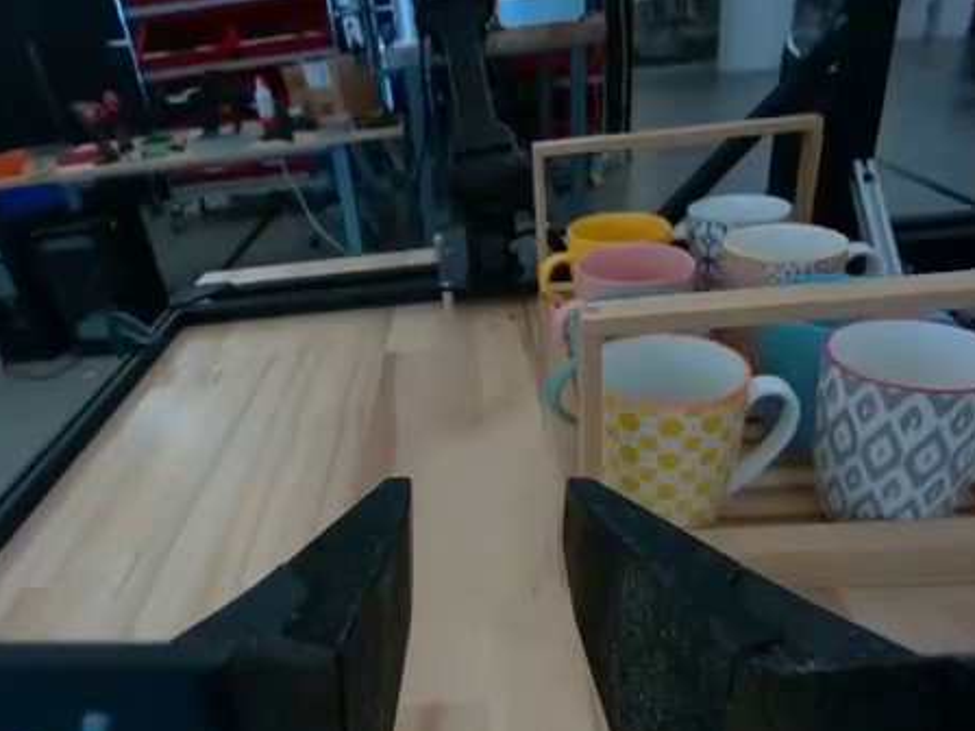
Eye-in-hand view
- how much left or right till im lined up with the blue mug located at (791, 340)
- 209 mm right, roughly.
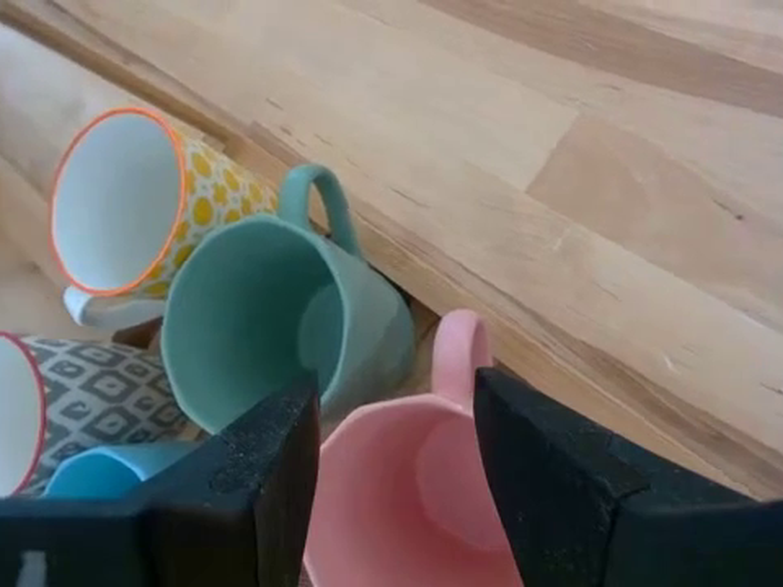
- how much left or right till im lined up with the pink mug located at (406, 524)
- 14 mm right, roughly.
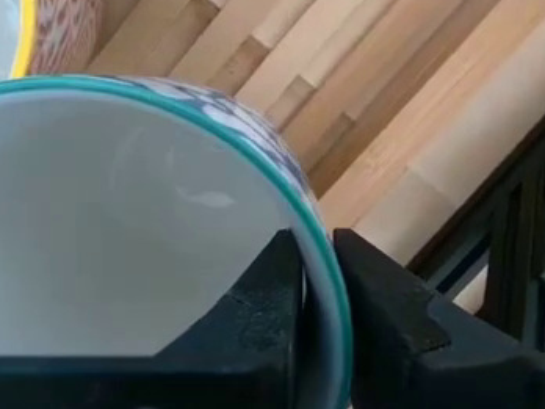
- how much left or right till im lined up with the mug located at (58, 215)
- 62 mm left, roughly.
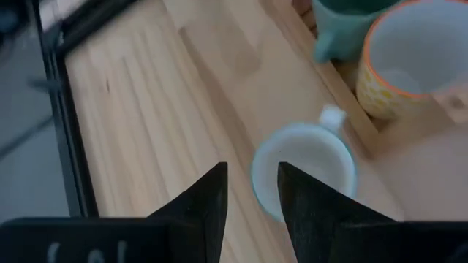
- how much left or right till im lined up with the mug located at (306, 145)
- 49 mm right, roughly.
